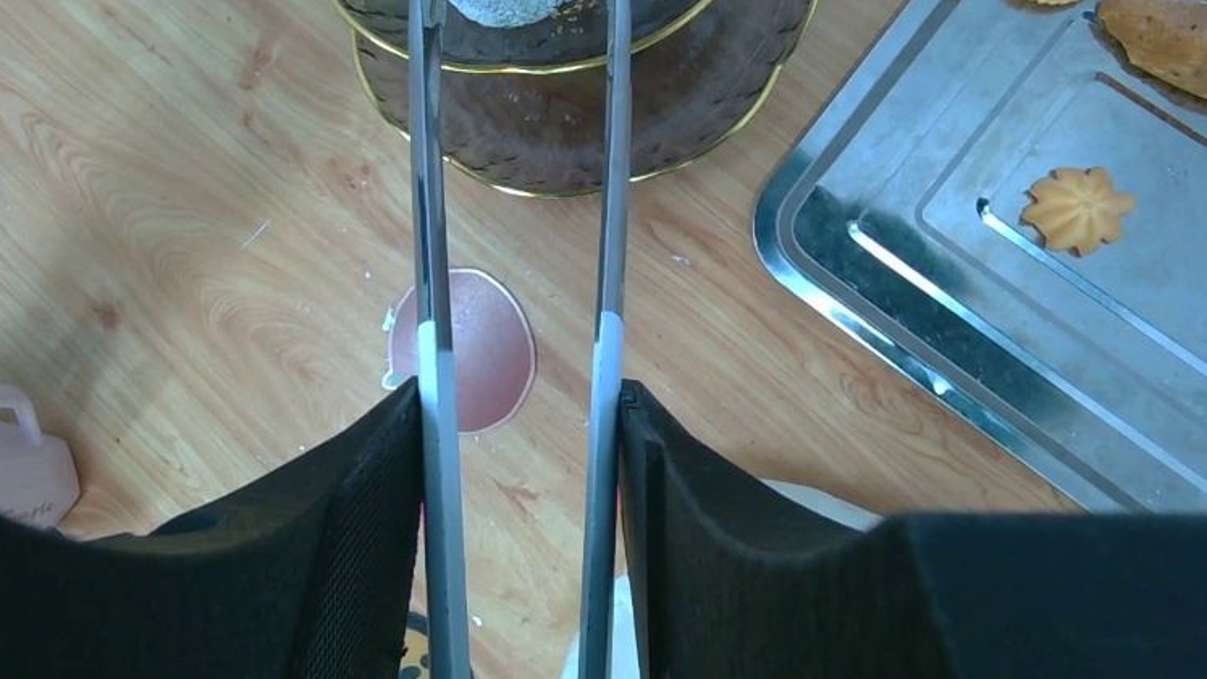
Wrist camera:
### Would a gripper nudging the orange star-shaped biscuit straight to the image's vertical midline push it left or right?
Left

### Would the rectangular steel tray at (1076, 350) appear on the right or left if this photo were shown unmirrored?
Right

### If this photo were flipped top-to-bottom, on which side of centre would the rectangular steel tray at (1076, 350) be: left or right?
Right

